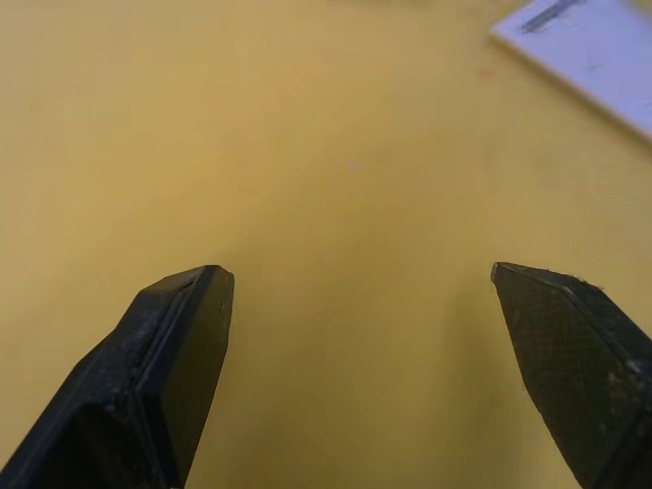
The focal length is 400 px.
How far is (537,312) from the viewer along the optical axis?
0.264 ft

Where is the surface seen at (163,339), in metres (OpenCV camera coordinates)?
(-0.025, 0.015, 0.063)

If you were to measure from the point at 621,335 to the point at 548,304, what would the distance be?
0.048 ft

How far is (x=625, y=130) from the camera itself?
158mm

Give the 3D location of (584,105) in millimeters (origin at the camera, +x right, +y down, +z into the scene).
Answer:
(106, -57, 163)

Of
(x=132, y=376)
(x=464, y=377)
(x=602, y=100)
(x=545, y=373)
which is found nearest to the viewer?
(x=132, y=376)

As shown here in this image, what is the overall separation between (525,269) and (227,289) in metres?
0.066

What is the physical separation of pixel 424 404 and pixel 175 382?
6.0cm

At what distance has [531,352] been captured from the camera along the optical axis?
83mm

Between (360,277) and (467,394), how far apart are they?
0.041m

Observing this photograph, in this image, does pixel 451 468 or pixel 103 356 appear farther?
pixel 451 468

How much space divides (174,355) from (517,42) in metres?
0.181

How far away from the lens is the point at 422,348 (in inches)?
4.12

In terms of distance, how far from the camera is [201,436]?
73mm

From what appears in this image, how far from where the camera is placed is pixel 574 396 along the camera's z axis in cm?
6.9

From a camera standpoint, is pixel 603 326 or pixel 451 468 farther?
pixel 451 468

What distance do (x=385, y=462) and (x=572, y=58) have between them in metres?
0.174

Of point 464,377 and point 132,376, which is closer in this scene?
point 132,376

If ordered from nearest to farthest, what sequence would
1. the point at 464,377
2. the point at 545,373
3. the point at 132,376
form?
the point at 132,376 → the point at 545,373 → the point at 464,377

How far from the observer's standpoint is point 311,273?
0.115 meters

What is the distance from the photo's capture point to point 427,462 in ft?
0.282

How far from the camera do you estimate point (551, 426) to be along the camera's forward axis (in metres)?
0.075

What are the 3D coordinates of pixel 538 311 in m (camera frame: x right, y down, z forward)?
(0.043, 0.013, 0.080)
